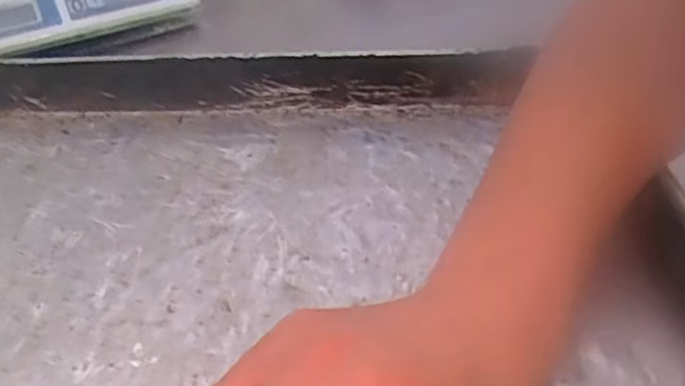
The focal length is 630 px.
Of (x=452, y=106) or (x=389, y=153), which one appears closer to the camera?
(x=389, y=153)

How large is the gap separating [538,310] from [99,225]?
25.9 cm

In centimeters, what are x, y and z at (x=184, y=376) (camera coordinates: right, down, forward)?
(-7.6, 8.8, 30.2)

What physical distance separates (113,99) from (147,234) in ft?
0.543

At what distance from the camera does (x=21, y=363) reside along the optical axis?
0.305 m

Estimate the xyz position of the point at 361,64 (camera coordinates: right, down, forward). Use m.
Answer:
(0.014, -0.099, 0.487)

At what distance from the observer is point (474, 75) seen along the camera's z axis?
49.0 cm

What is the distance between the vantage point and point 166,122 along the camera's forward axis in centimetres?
48.4

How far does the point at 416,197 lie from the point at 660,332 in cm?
14.6

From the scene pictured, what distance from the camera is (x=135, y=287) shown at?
346 millimetres

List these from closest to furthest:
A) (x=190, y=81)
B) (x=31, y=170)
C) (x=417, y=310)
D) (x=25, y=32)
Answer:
1. (x=417, y=310)
2. (x=31, y=170)
3. (x=190, y=81)
4. (x=25, y=32)

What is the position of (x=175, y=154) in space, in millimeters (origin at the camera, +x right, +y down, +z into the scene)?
(-122, -28, 449)

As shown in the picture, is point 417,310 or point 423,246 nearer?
point 417,310

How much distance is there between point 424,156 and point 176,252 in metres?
0.180

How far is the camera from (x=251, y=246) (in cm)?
37.4

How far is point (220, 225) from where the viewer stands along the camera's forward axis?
0.388 metres

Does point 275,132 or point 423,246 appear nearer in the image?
point 423,246

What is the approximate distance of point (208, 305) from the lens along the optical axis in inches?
13.28

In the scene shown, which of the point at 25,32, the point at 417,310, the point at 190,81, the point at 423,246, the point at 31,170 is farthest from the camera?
the point at 25,32

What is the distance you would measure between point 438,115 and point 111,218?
0.252 m

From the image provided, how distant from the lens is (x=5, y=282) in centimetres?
34.8

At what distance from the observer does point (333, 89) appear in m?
0.490

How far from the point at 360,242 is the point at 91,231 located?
0.168 meters
